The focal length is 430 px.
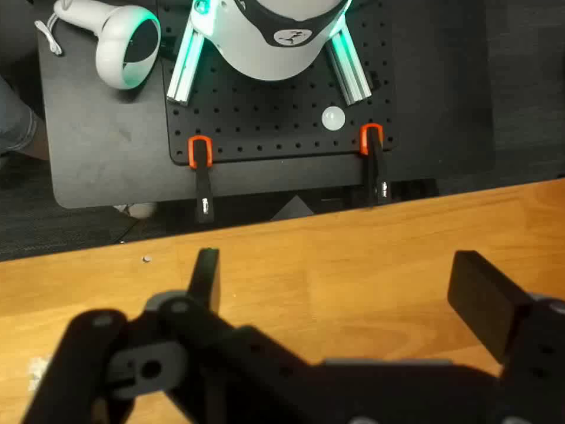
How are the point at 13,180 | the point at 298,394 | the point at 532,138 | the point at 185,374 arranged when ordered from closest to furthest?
the point at 298,394 → the point at 185,374 → the point at 13,180 → the point at 532,138

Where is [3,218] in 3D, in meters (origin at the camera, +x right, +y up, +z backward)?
(-0.798, -0.019, -1.185)

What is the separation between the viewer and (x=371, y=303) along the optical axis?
1.988ft

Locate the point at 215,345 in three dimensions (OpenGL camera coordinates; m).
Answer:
(-0.014, -0.029, -0.091)

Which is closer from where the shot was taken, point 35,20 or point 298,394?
point 298,394

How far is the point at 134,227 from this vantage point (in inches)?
49.42

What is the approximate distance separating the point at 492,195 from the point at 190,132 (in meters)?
0.439

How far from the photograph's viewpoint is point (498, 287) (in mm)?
136

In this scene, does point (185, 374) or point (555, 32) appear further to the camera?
point (555, 32)

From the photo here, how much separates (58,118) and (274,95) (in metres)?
0.277

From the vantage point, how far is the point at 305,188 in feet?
1.949

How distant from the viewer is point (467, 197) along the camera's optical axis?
0.639 meters

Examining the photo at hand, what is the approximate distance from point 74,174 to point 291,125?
0.943ft

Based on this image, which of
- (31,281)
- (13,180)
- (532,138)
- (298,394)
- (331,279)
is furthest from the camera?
(532,138)

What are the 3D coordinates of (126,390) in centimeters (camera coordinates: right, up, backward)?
(-3.7, -4.3, -10.1)

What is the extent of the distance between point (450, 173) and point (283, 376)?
60.6 cm

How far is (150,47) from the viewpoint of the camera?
514mm

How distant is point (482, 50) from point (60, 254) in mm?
639

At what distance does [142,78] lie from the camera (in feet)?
1.729

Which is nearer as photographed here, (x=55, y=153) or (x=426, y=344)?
(x=55, y=153)

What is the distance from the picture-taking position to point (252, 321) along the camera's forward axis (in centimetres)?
57.2

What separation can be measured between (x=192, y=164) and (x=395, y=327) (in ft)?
1.175

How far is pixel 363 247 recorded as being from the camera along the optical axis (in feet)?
1.986
